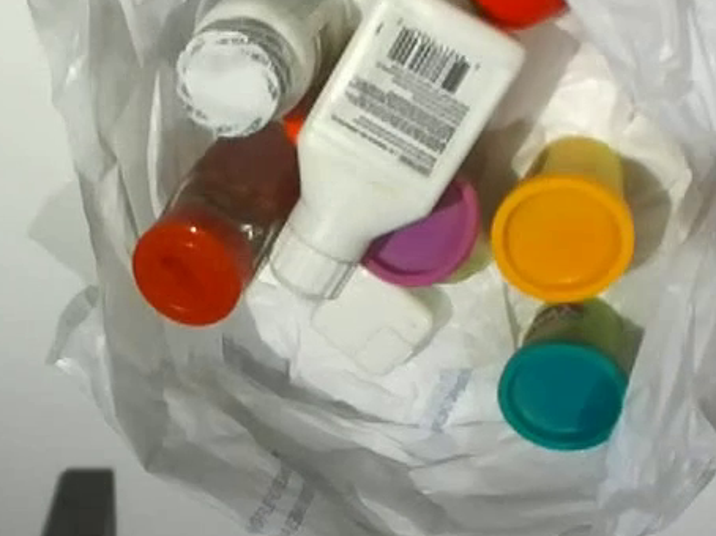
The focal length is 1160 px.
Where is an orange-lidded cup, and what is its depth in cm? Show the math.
Position in the image: (559, 221)
Endpoints: (546, 147), (574, 302)
Span in pixels = sqrt((574 - 546)**2 + (302 - 147)**2) = 158 px
True span ~ 6.1 cm
Depth = focal length * true span / span in pixels = 1160 * 6.1 / 158 = 44.8 cm
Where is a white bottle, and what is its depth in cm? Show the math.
Position in the image: (426, 71)
Endpoints: (298, 291), (459, 9)
Span in pixels = sqrt((459 - 298)**2 + (291 - 9)**2) = 325 px
True span ~ 12.2 cm
Depth = focal length * true span / span in pixels = 1160 * 12.2 / 325 = 43.5 cm
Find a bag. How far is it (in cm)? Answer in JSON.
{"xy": [475, 516], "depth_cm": 54.5}
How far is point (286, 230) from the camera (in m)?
0.46
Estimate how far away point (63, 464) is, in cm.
69.7
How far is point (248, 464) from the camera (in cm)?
51.2
